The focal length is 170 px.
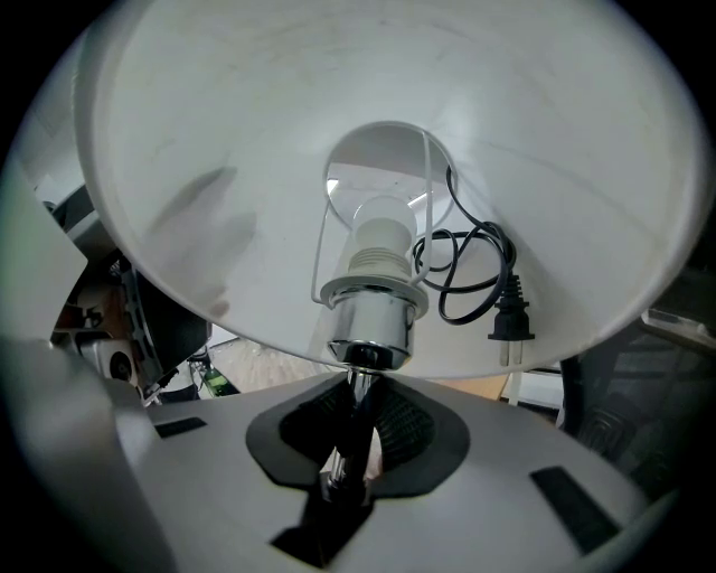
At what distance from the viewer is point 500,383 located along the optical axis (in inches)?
12.02

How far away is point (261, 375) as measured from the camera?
7.174 ft

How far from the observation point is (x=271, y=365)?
96.00 inches
